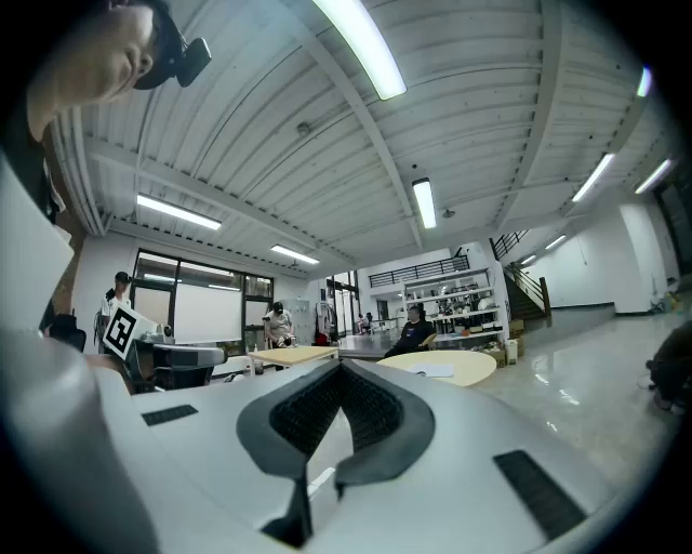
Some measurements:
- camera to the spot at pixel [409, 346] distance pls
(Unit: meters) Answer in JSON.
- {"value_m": 2.451}
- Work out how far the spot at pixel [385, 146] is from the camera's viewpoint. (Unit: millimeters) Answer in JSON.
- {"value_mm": 1249}
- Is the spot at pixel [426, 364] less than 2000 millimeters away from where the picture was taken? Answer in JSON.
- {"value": true}
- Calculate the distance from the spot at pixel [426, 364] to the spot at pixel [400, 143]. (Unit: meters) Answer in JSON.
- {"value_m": 2.110}
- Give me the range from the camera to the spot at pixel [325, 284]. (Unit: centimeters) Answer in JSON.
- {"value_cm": 608.1}
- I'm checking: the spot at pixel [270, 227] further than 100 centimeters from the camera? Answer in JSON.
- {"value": true}
